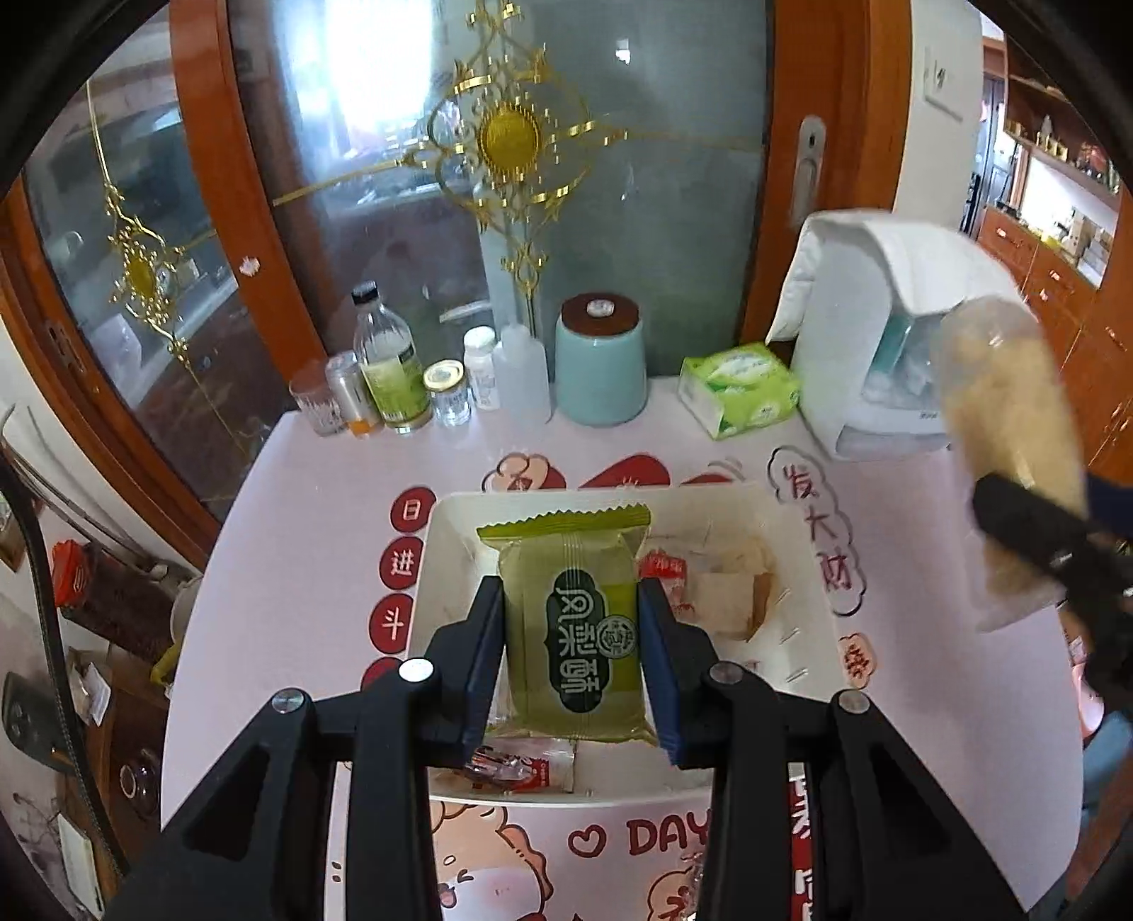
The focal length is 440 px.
Once the photo is flipped top to bottom, which side of the frame holds the green tissue pack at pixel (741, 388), left or right?
Answer: right
Where should a robot be, left or right of the green tissue pack, to push it away from the side edge of the picture it's nearest?
Answer: right
Tearing strips off a print of this image starting at its bottom, which of the green snack packet at pixel (568, 570) or the teal canister is torn away first?
Answer: the green snack packet
